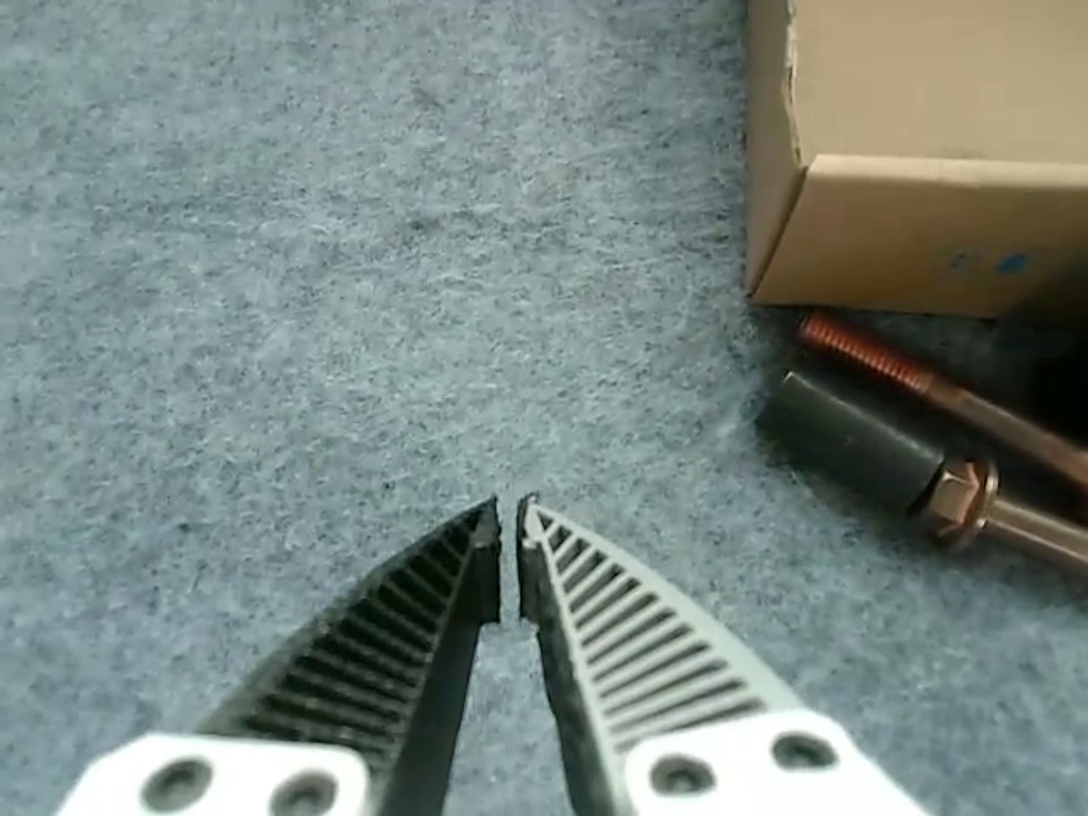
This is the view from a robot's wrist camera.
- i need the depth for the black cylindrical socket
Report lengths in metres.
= 0.155
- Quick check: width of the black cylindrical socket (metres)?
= 0.019
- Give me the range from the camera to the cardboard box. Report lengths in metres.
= 0.185
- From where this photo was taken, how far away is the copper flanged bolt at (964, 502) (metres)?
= 0.147
